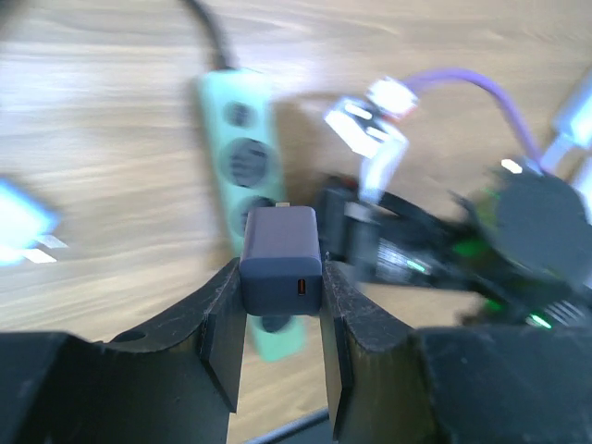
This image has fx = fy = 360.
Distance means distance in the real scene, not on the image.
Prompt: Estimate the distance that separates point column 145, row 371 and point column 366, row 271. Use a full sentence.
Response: Measured in 3D, the distance from point column 145, row 371 to point column 366, row 271 is 9.0 inches.

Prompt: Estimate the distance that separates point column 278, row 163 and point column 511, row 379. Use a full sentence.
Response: Measured in 3D, the distance from point column 278, row 163 to point column 511, row 379 is 11.5 inches.

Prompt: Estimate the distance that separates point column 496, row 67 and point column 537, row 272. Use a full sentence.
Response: Measured in 3D, the distance from point column 496, row 67 to point column 537, row 272 is 11.7 inches.

